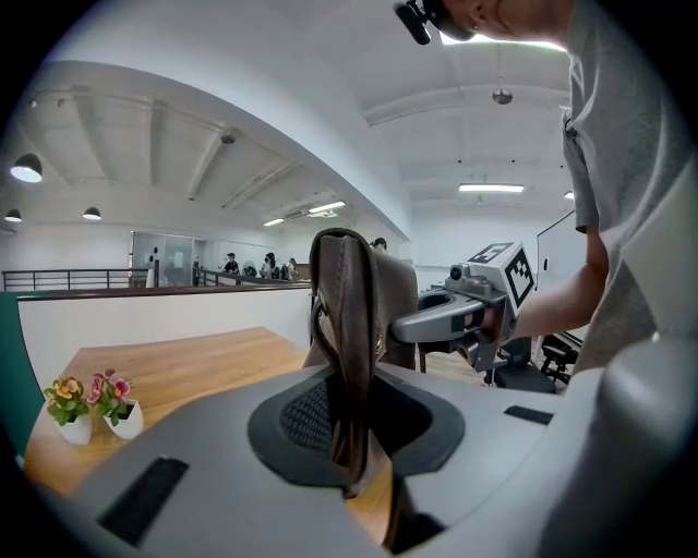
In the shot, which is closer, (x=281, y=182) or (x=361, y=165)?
(x=361, y=165)

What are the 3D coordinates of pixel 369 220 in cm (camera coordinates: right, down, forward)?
(63.1, -188.3, 497.4)

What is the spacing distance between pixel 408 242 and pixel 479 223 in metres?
1.92

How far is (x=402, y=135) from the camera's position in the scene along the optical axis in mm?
2210

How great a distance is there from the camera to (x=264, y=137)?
98.1 centimetres

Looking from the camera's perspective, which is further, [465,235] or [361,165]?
[465,235]

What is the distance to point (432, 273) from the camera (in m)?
4.04

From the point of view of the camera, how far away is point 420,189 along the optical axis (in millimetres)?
3580

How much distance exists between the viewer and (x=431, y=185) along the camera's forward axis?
10.951 feet

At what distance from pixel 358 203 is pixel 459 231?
300.8cm

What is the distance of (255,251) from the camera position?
6.24 metres

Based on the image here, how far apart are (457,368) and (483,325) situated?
7.837 feet

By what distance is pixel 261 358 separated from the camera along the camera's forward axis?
0.60 meters

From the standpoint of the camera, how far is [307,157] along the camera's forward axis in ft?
4.21

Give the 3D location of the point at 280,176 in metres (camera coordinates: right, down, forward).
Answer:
(-1.724, -2.647, 3.578)

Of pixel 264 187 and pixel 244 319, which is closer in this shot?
pixel 244 319

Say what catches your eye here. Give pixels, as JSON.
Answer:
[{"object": "backpack strap", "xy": [350, 360]}]

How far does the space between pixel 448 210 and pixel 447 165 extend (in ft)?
4.48
